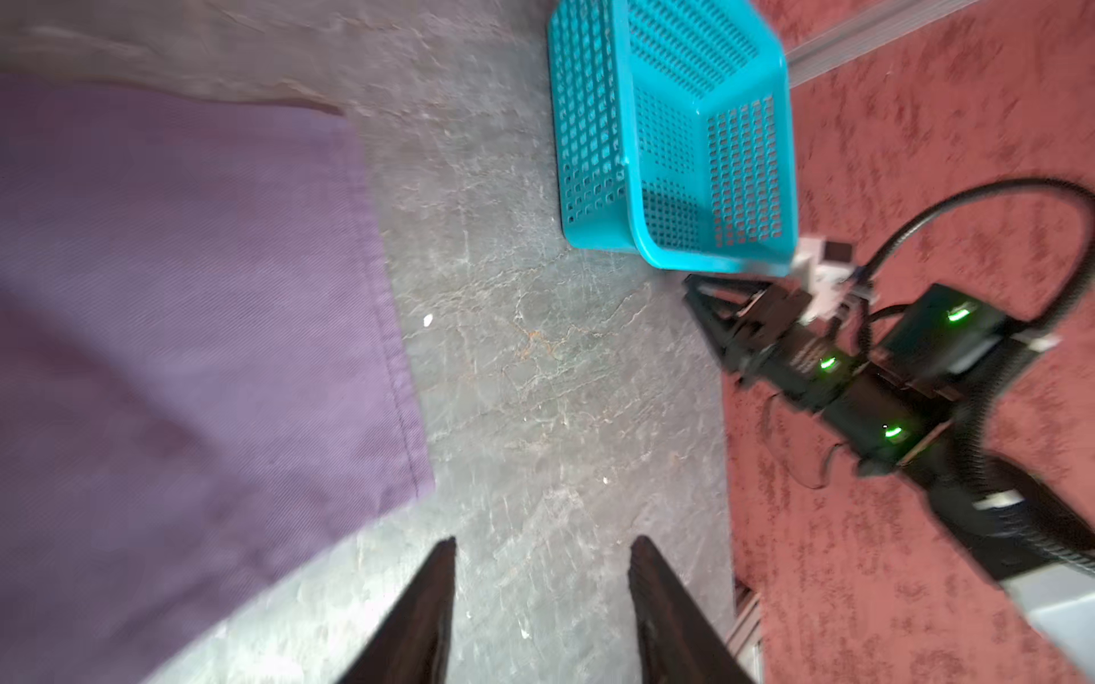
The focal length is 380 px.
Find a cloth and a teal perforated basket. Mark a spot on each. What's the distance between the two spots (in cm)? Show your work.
Cloth: pixel (211, 421), depth: about 18.7 cm
Teal perforated basket: pixel (670, 96), depth: about 48.2 cm
Offset in the image plane: about 45.7 cm
Depth offset = 48.2 - 18.7 = 29.5 cm
Total distance = sqrt(offset in the image plane^2 + depth offset^2) = sqrt(45.7^2 + 29.5^2) = 54.4 cm
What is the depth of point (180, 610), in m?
0.178
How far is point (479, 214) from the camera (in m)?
0.295
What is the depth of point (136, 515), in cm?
16.9
